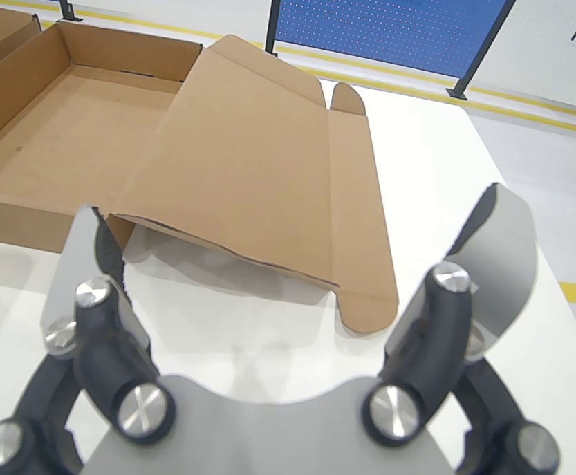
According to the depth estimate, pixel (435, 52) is 86.1 in from the camera.
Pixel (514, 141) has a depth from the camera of 82.3 in.
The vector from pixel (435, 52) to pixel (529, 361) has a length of 97.7 in.
